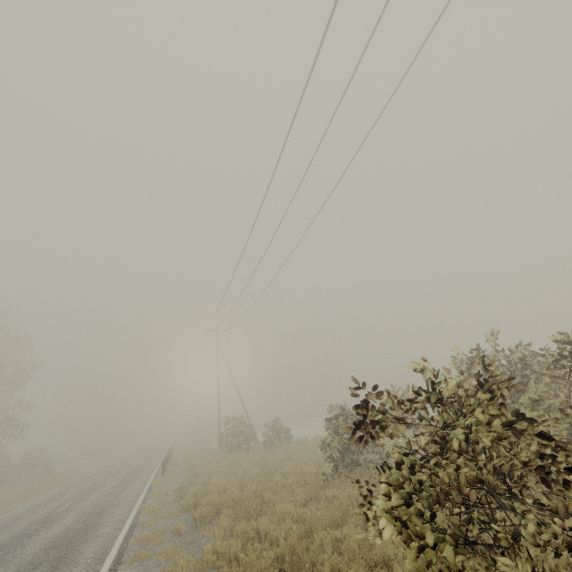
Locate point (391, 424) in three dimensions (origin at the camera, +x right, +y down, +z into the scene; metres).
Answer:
(1.33, 1.75, 3.62)

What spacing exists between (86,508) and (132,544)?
23.4 feet

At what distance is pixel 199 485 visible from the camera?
13.5m

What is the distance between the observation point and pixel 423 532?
2.64m

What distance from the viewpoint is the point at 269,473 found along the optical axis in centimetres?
1200

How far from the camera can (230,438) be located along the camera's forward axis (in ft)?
73.4

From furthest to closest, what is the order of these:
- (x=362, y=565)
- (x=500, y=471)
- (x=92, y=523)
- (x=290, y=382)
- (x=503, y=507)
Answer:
(x=290, y=382)
(x=92, y=523)
(x=362, y=565)
(x=500, y=471)
(x=503, y=507)

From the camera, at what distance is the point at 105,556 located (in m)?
7.52

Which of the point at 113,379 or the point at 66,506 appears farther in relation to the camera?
the point at 113,379

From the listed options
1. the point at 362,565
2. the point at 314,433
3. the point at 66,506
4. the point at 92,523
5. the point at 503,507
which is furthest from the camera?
the point at 314,433

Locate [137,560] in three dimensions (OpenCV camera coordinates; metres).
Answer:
(-3.80, 7.02, 7.31)

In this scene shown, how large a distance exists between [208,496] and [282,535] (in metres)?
4.29

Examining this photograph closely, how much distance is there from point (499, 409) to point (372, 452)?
8.63 m

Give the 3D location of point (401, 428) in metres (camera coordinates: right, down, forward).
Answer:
(1.43, 1.76, 3.53)

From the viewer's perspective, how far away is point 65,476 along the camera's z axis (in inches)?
1126

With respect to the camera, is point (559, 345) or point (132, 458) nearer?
point (559, 345)

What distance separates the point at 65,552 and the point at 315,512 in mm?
7229

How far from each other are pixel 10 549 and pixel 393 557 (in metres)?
12.1

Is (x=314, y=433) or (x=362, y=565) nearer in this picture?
(x=362, y=565)

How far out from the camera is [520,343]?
771cm

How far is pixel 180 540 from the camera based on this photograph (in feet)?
26.6
